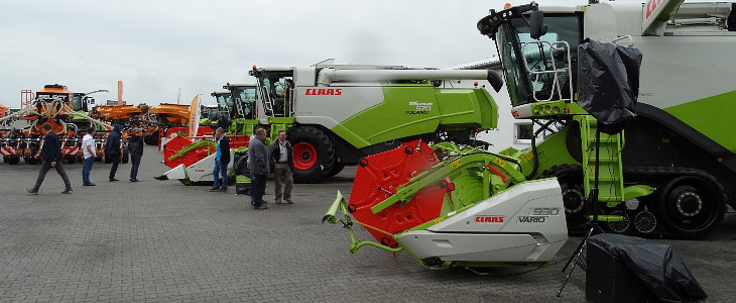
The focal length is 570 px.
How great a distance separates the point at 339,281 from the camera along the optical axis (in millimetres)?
5723

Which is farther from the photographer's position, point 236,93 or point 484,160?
point 236,93

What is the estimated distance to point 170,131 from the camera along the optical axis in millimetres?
31188

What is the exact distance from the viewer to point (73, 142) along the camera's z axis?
21766mm

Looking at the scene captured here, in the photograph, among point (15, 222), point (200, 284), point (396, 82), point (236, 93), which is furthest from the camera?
point (236, 93)

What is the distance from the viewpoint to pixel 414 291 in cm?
537

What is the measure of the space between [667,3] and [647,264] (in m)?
4.24

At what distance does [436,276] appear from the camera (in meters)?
5.92

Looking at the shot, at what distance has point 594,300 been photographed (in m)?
4.81

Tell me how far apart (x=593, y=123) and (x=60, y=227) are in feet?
25.3

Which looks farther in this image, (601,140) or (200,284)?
(601,140)

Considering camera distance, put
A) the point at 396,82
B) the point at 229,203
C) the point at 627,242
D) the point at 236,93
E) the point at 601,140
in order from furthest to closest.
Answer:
the point at 236,93 > the point at 396,82 > the point at 229,203 > the point at 601,140 > the point at 627,242

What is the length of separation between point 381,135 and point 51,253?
9574mm

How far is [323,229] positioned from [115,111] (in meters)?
37.7

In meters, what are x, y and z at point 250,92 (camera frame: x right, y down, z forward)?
(-4.18, -2.10, 20.28)

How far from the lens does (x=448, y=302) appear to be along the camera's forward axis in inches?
199

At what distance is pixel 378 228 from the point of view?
20.4 feet

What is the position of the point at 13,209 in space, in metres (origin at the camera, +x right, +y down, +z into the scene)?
(-6.41, 1.05, 10.30)

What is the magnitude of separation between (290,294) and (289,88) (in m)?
11.2

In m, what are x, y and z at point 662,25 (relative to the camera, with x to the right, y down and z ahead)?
(4.14, -1.76, 8.00)

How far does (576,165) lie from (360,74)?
8397 mm

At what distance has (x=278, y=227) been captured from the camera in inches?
345

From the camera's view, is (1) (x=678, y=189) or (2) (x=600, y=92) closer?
(2) (x=600, y=92)
